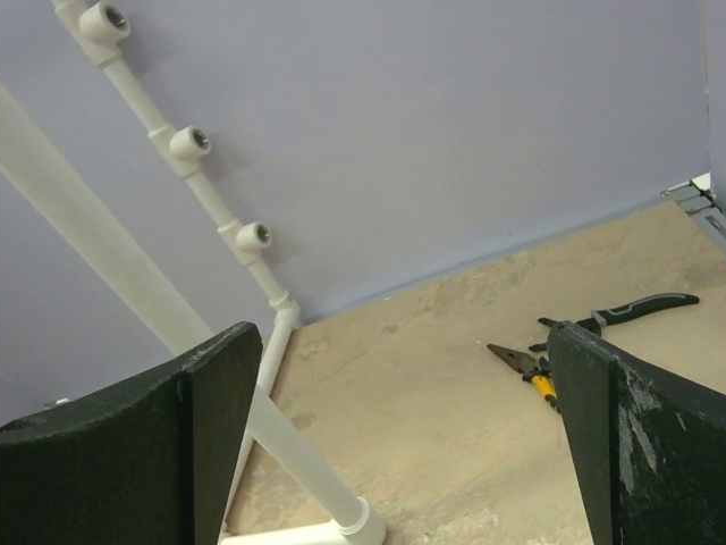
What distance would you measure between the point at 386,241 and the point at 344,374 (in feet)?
0.662

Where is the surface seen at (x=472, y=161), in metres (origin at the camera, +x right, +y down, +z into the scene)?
(0.145, -0.145, 0.639)

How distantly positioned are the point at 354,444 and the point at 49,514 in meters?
0.502

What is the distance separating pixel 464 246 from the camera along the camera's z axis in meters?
0.712

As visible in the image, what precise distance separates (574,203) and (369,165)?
288mm

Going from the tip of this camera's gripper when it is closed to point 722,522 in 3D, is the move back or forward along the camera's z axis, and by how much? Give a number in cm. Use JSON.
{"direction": "back", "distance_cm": 8.5}

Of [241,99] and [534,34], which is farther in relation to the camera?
[241,99]

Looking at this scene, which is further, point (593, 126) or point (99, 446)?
point (593, 126)

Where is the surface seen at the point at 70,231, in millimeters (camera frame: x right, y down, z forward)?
(-142, -20, 254)

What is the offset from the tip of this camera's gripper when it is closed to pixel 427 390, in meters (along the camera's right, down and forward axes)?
(0.061, 0.105, 0.404)

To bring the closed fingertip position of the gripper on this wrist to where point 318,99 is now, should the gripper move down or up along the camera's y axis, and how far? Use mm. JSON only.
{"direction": "up", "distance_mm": 239}

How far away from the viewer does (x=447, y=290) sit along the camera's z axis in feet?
2.205

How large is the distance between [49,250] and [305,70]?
0.480 metres

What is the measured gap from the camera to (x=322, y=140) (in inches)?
25.26

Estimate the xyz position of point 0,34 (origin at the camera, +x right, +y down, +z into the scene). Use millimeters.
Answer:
(-410, -270, 602)

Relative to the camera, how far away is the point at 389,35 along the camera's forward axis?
0.564m

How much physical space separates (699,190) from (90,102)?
0.786 m

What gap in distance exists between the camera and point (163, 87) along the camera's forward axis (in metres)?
0.619

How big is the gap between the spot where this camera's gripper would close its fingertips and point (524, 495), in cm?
33.5

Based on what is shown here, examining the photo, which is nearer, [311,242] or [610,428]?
[610,428]

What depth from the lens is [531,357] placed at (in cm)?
50.4

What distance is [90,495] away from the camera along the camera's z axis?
0.073 metres

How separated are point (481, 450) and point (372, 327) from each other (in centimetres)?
26.2

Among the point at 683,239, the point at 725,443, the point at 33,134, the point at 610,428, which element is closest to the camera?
the point at 725,443

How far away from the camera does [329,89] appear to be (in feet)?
1.984

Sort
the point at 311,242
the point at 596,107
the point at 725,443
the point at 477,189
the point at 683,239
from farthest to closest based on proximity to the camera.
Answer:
the point at 311,242 > the point at 477,189 > the point at 596,107 > the point at 683,239 > the point at 725,443

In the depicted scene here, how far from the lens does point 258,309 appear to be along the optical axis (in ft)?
2.636
